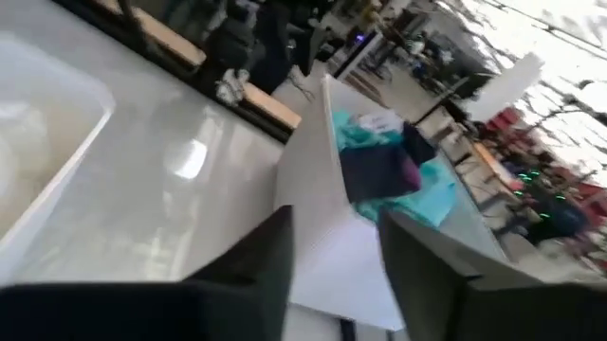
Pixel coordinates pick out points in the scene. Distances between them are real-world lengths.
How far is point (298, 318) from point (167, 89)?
0.51 m

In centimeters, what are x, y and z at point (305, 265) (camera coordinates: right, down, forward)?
(0.0, 12.0, 38.3)

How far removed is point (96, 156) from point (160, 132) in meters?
0.13

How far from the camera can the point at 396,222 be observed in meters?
0.09

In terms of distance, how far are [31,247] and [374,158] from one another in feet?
1.37

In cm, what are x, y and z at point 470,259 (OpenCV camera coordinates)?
(3.6, 1.9, 6.6)

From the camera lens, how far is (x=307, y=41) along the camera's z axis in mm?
456

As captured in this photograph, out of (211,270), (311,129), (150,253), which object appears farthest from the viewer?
(311,129)

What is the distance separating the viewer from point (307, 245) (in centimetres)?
37.9

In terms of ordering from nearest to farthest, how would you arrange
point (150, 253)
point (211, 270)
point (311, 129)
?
point (211, 270), point (150, 253), point (311, 129)

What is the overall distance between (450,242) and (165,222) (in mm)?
434

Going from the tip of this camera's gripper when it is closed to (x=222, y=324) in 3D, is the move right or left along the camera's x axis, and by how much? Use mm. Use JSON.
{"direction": "left", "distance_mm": 22}

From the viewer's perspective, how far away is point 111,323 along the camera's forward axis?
0.03m

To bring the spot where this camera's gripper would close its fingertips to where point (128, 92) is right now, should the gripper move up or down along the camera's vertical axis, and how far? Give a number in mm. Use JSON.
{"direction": "up", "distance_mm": 162}

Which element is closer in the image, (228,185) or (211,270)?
(211,270)

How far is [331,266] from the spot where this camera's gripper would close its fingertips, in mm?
280

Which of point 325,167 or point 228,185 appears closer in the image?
point 325,167

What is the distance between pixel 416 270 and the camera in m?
0.07

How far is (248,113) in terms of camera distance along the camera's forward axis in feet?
2.40

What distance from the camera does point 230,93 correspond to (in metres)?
0.68

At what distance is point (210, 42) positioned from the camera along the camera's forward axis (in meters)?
0.61

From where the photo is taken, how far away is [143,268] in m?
0.37

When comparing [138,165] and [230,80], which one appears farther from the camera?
[230,80]

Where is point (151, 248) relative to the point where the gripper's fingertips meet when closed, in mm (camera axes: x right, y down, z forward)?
(-213, 84, 287)

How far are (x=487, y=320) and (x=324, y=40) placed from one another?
1.568 ft

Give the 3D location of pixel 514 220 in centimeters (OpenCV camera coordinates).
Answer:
(215.9, 51.9, 312.6)

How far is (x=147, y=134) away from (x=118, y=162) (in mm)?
90
